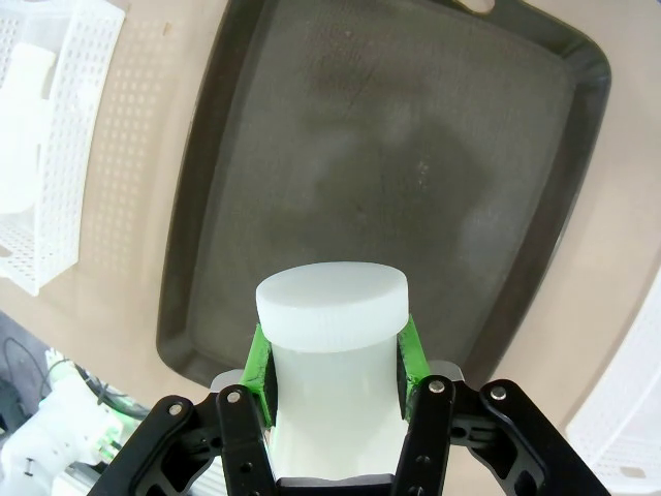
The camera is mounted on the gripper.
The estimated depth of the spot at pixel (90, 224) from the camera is 0.329 metres.
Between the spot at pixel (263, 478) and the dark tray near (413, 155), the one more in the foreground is the spot at pixel (263, 478).
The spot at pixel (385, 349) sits 0.130 metres from the camera.
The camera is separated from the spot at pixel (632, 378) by 0.241 metres.
